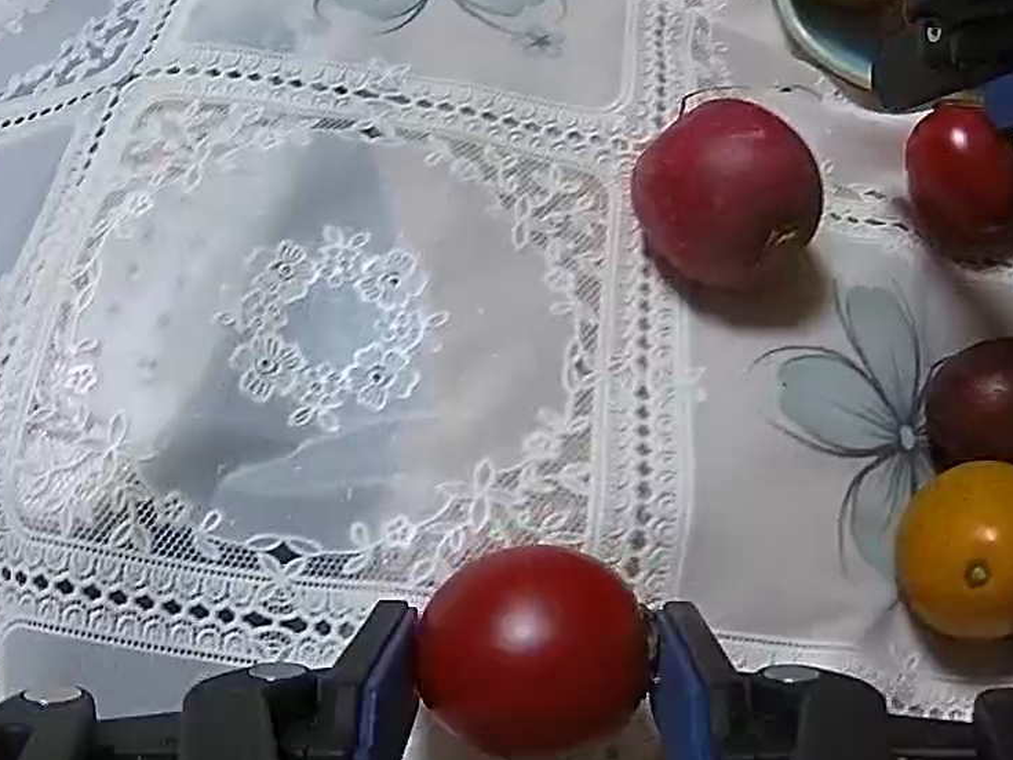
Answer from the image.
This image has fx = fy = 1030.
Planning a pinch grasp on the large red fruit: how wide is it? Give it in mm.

About 40 mm.

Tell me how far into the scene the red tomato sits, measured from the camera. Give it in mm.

About 134 mm.

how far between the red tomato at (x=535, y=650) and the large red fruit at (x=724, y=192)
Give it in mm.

About 111 mm.

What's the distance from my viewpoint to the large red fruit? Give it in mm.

About 207 mm.

